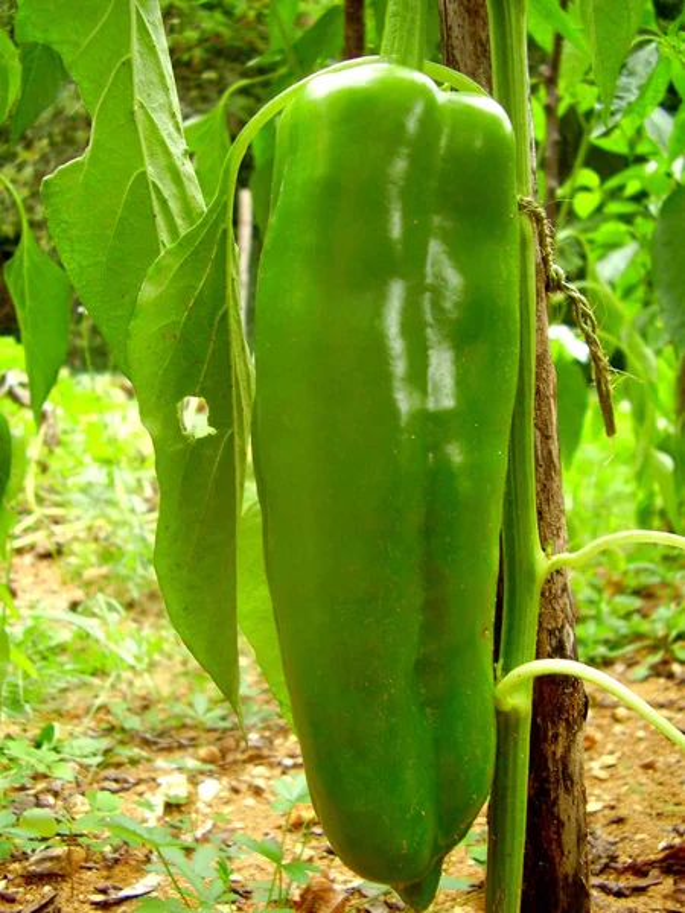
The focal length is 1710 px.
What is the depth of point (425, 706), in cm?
32.4
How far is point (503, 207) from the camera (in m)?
0.33
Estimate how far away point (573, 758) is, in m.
0.39
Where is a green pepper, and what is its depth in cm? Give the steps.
Position in the image: (388, 452)
Edge pixels: (382, 63), (413, 903)
Apparent size = √((413 - 382)² + (903 - 63)²) = 841 px
True size ≈ 15.8 cm
Depth = focal length × true size / apparent size = 1710 × 15.8 / 841 = 32.1 cm
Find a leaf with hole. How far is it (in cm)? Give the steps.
Position in the image: (192, 463)
Edge pixels: (215, 198), (233, 705)
Apparent size = √((233 - 215)² + (705 - 198)²) = 507 px
True size ≈ 10.9 cm
Depth = focal length × true size / apparent size = 1710 × 10.9 / 507 = 36.8 cm
